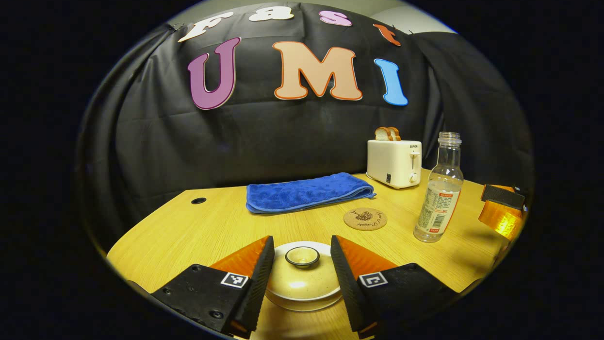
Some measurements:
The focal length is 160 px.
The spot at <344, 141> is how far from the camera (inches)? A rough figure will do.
It's 23in away.
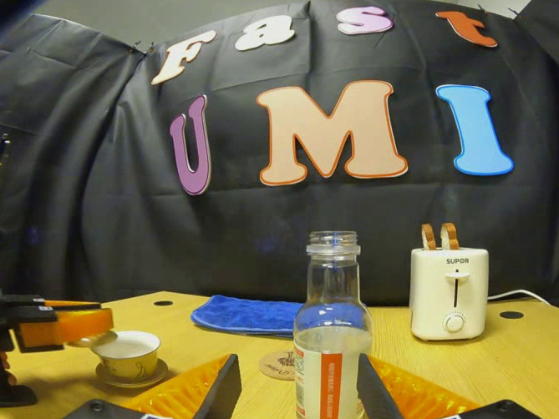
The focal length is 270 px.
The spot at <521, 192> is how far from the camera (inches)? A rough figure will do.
It's 17in away.
